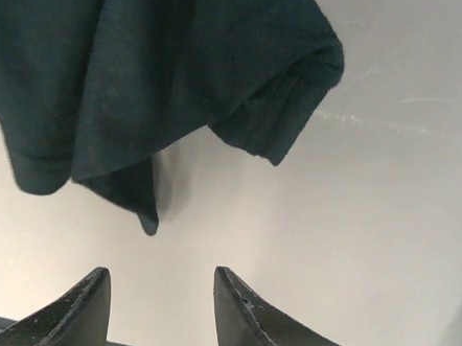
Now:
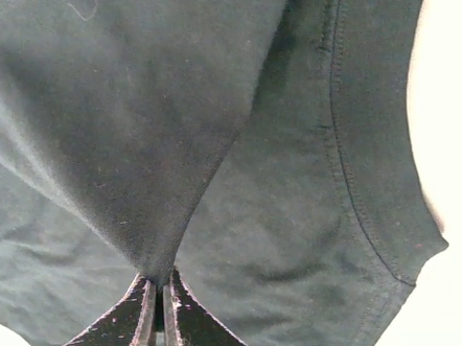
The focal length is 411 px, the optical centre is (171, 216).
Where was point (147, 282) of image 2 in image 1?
on the gripper
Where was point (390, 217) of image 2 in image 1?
out of view
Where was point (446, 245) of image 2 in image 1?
out of view
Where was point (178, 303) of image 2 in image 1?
on the gripper
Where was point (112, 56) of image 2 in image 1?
out of view
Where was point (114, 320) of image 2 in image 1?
on the gripper
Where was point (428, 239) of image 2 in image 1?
out of view
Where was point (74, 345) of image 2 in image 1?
on the gripper
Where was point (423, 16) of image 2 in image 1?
out of view
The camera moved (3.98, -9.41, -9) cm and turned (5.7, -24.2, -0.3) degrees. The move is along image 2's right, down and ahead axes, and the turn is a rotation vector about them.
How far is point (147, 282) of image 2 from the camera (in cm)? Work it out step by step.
In image 1: it moves with the camera, so can't triangulate
Depth by eye ≈ 12.2 cm
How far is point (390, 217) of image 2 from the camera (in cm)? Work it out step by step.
In image 1: out of view, so can't triangulate
Depth by eye ≈ 18.0 cm
